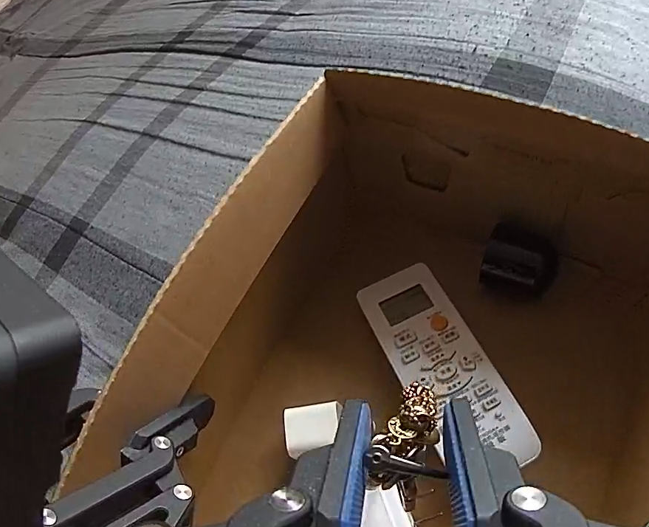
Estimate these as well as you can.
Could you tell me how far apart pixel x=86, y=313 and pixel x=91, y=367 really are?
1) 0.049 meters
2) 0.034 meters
1)
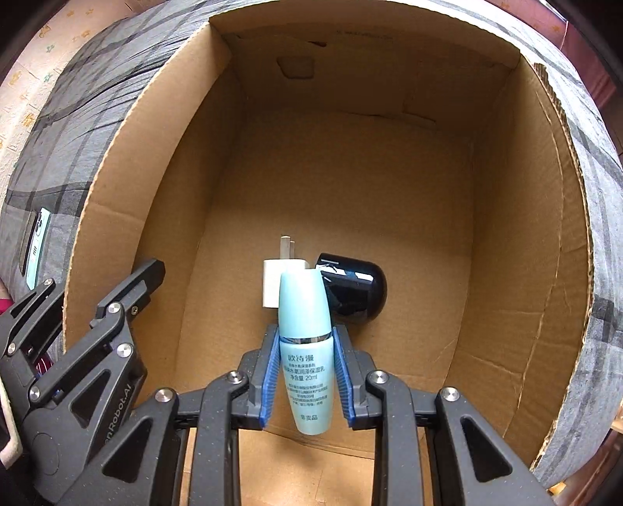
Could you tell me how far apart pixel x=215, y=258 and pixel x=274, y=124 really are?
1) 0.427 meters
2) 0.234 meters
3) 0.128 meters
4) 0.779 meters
3)
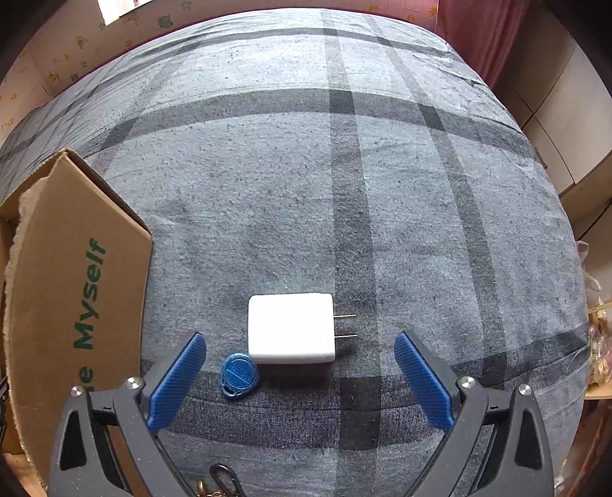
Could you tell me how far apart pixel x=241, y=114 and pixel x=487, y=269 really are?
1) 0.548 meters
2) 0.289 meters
2)
